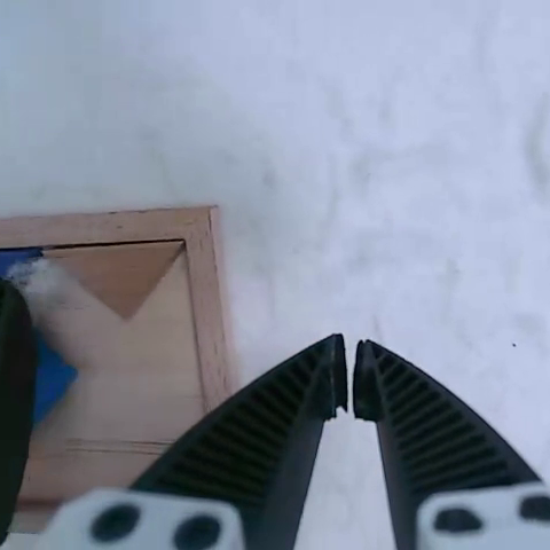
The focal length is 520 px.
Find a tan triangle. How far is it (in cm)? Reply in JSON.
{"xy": [120, 274], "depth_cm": 17.5}
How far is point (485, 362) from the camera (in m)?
0.17
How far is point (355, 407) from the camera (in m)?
0.12
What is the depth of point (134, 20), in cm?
15.7
